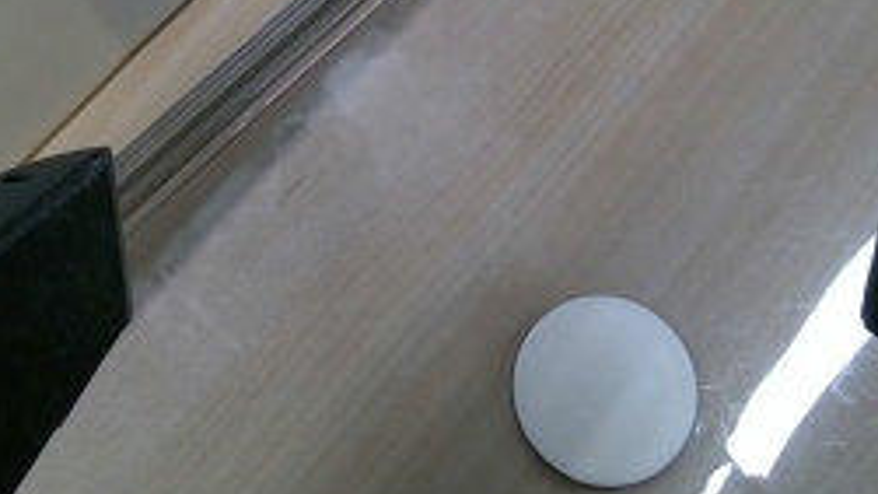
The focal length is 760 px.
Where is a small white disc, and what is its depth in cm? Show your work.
Location: (606, 390)
Opposite edges: (605, 296), (605, 485)
Apparent size = 485 - 296 = 189 px
Real size ≈ 3.5 cm
Depth = focal length * real size / apparent size = 760 * 3.5 / 189 = 14.1 cm
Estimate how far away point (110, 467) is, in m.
0.146
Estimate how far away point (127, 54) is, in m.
0.165
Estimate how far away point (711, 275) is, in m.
0.158
